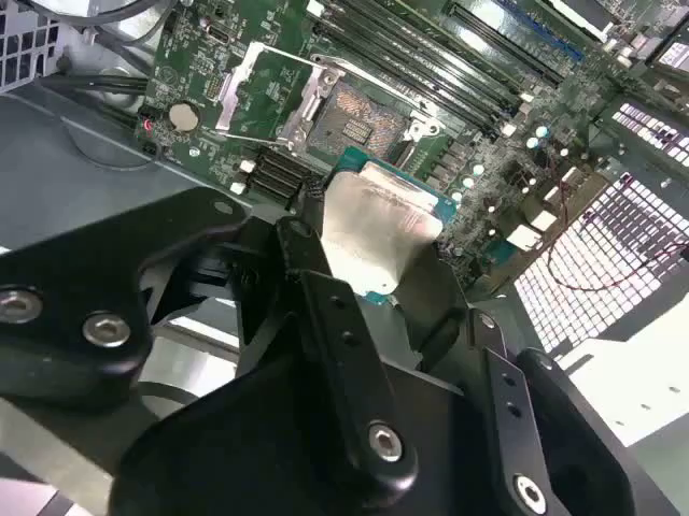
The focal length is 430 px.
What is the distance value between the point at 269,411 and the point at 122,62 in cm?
32.0

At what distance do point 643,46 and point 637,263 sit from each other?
129 mm

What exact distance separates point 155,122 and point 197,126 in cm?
2.9

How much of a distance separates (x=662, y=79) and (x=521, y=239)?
0.448 feet

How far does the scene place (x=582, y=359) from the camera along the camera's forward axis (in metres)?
0.249

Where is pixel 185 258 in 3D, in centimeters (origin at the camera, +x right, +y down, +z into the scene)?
(-3.5, 0.1, 9.4)

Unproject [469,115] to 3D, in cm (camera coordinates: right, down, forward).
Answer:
(8.9, -9.9, 29.9)

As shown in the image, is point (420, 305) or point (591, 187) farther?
point (591, 187)

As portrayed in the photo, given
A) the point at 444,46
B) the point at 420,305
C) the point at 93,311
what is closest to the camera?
the point at 93,311

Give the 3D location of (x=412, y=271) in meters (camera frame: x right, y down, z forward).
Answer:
(0.025, 0.005, 0.150)

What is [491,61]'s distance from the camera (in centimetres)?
27.5

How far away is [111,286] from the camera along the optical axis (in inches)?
2.69

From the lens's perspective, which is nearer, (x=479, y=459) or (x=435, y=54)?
(x=479, y=459)

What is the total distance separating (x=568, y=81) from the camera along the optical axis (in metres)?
0.285

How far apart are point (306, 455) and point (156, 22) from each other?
311mm

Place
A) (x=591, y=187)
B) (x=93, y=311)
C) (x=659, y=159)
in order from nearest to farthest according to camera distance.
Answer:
1. (x=93, y=311)
2. (x=659, y=159)
3. (x=591, y=187)

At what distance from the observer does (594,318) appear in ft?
0.846

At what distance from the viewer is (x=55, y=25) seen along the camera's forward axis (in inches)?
10.76

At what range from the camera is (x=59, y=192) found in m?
0.248

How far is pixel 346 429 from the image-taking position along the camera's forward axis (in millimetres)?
61

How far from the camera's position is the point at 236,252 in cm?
10.1

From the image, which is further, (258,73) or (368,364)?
(258,73)

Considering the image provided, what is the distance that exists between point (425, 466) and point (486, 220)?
305mm
